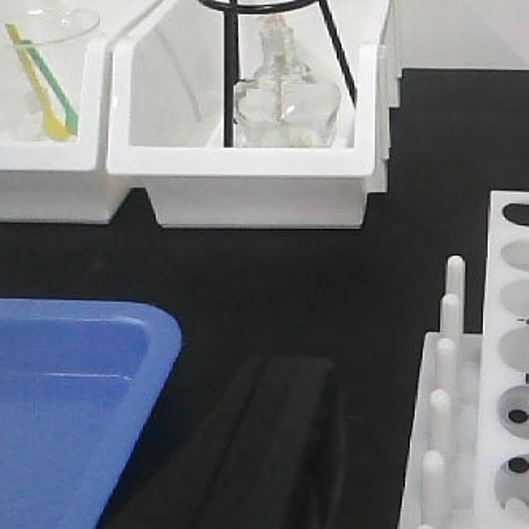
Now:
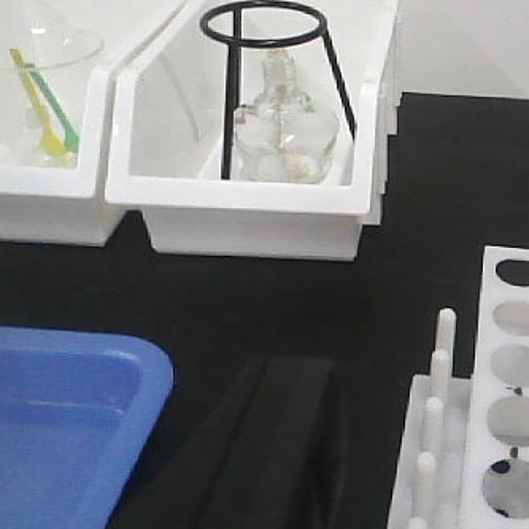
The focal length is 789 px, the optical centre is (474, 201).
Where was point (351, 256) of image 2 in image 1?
[358, 224]
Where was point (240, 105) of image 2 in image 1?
[240, 79]
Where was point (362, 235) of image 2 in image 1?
[369, 203]
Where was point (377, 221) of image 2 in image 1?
[383, 188]
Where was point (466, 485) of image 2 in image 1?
[481, 412]
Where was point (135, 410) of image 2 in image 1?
[143, 369]
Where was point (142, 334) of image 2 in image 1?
[148, 300]
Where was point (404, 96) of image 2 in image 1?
[405, 70]
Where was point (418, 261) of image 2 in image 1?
[426, 225]
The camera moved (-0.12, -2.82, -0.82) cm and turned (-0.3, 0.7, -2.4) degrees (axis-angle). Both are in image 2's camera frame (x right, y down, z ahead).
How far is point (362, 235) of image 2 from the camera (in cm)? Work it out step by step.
Match in image 1: (369, 203)
Lens distortion: small
Without the rotation = (369, 203) rotated by (0.3, -0.7, 2.4) degrees = (359, 194)
Shift in y = 194 - 235 = -41 px
Pixels from centre = 194 - 201 = -7 px
Depth = (focal length * move down - pixels from centre * move ahead) / shift = (789 * (-2.82) - (-7) * (-0.82)) / (-41) = (-2224.98 - 5.74) / (-41) = -2230.72 / (-41) = 54.4 cm
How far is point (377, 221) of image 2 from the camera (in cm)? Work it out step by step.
Match in image 1: (383, 188)
Lens distortion: small
Without the rotation = (383, 188) rotated by (0.3, -0.7, 2.4) degrees = (374, 180)
Shift in y = 180 - 221 = -41 px
Pixels from centre = 180 - 201 = -21 px
Depth = (focal length * move down - pixels from centre * move ahead) / shift = (789 * (-2.82) - (-21) * (-0.82)) / (-41) = (-2224.98 - 17.22) / (-41) = -2242.2 / (-41) = 54.7 cm
